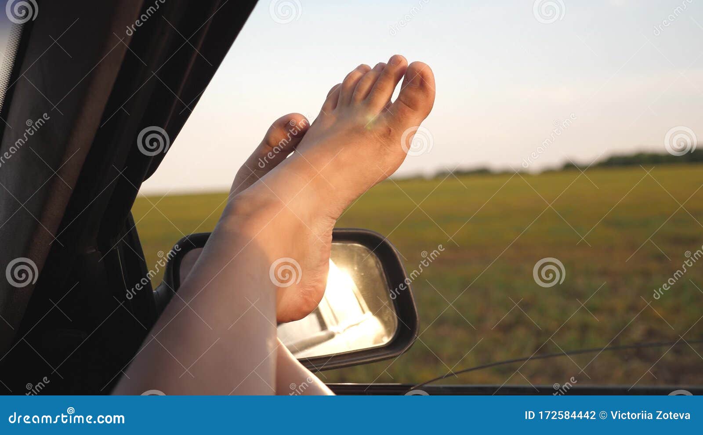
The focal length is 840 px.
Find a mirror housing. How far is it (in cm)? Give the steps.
Position in the image: (390, 300)
Edge pixels: (164, 270), (415, 315)
Size in pixels = √((415 - 164)² + (315 - 270)²) = 255 px
True size ≈ 24.1 cm
Distance from the camera = focal length · true size / size in pixels = 840 · 24.1 / 255 = 79.4 cm
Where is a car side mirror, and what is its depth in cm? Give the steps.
Position in the image: (344, 306)
Edge pixels: (164, 273), (415, 317)
Size in pixels = √((415 - 164)² + (317 - 273)²) = 255 px
True size ≈ 24.0 cm
Distance from the camera = focal length · true size / size in pixels = 840 · 24.0 / 255 = 79.1 cm
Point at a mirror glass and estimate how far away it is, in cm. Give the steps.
Position in the image: (346, 308)
Edge pixels: (306, 357), (379, 261)
Size in pixels = √((379 - 306)² + (357 - 261)²) = 121 px
True size ≈ 11.4 cm
Distance from the camera = focal length · true size / size in pixels = 840 · 11.4 / 121 = 79.1 cm
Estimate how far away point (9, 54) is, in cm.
51.9
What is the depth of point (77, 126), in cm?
52.2
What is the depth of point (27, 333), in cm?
60.3
